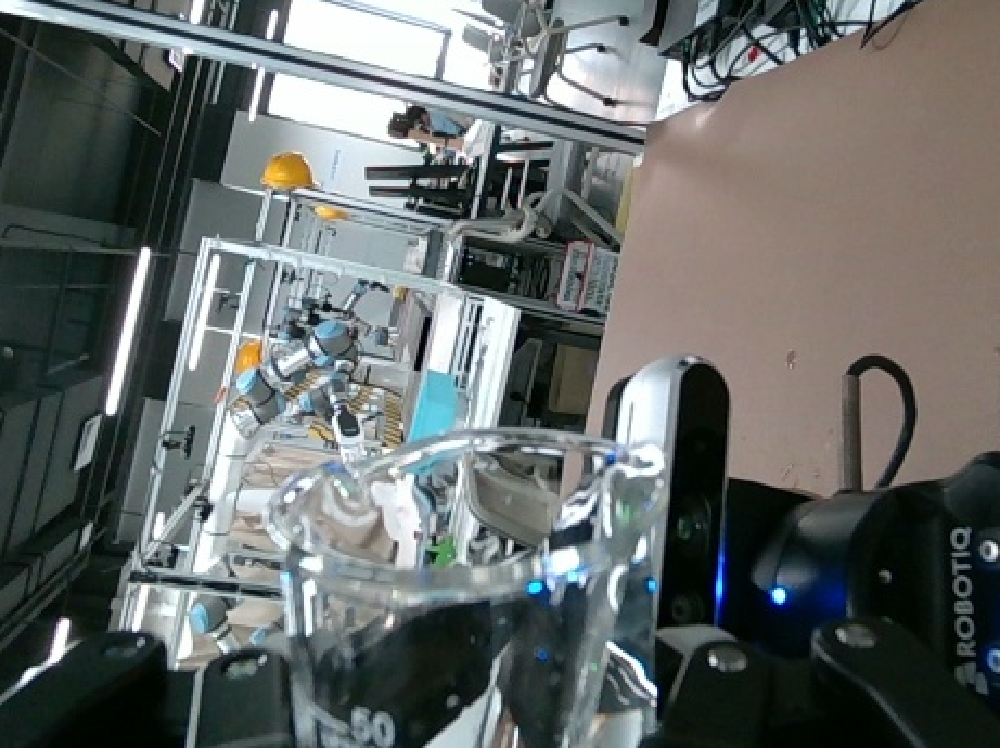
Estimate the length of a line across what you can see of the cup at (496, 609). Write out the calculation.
Real size ≈ 5.1 cm
Opposite edges: (287, 609), (654, 609)
Size in pixels = 654 - 287 = 367 px
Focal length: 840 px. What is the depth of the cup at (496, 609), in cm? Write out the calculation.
Distance = focal length · real size / size in pixels = 840 · 5.1 / 367 = 11.7 cm
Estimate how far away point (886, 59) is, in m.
0.73
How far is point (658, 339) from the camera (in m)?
1.15
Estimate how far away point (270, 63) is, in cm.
126.3
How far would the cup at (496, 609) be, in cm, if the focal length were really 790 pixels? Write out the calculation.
Distance = focal length · real size / size in pixels = 790 · 5.1 / 367 = 11.0 cm
